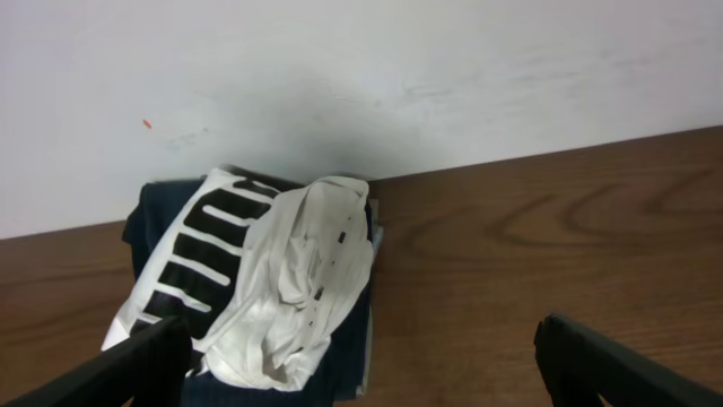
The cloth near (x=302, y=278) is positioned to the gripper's left.
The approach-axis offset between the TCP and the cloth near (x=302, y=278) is 19.5 centimetres.
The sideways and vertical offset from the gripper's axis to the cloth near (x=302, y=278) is 5.5 centimetres left and 13.2 centimetres down.
